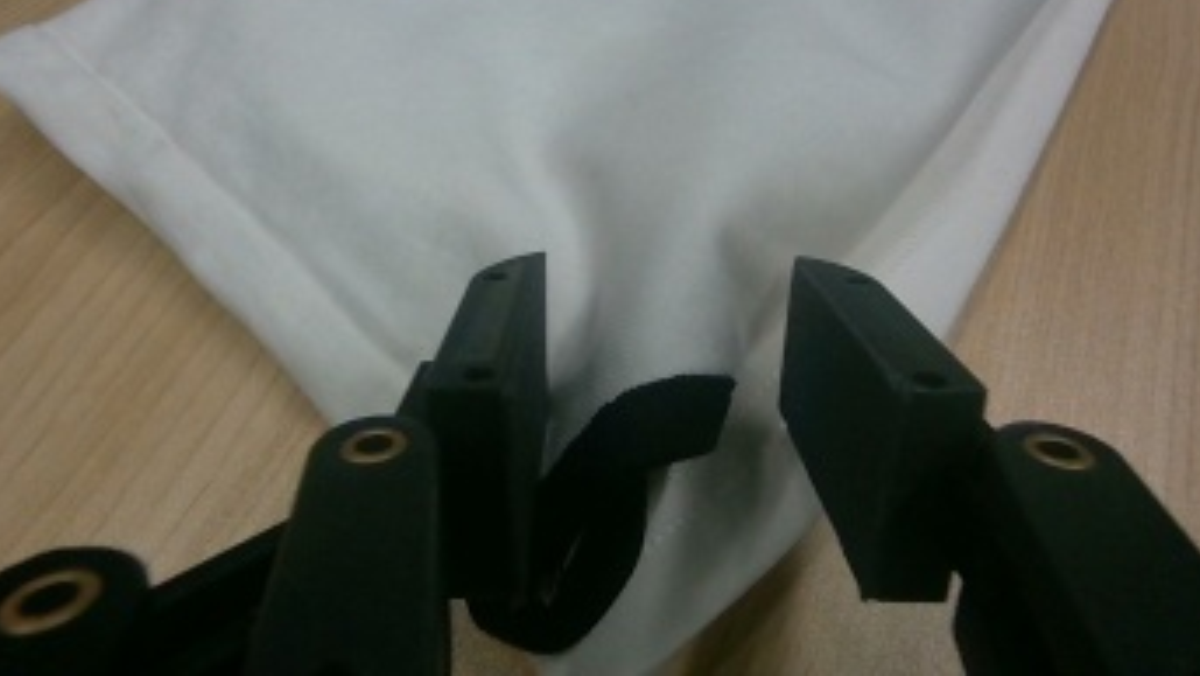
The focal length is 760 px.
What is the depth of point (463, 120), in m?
0.151
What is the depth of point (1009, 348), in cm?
12.3
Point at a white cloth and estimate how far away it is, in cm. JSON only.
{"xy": [680, 57], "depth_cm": 16.0}
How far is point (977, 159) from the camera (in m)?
0.142
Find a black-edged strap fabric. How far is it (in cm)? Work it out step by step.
Position in the image: (652, 429)
Edge pixels: (553, 470), (641, 527)
Size in pixels = √((641 − 553)² + (527 − 470)²) = 105 px
True size ≈ 1.3 cm
Distance = focal length × true size / size in pixels = 760 × 1.3 / 105 = 9.4 cm
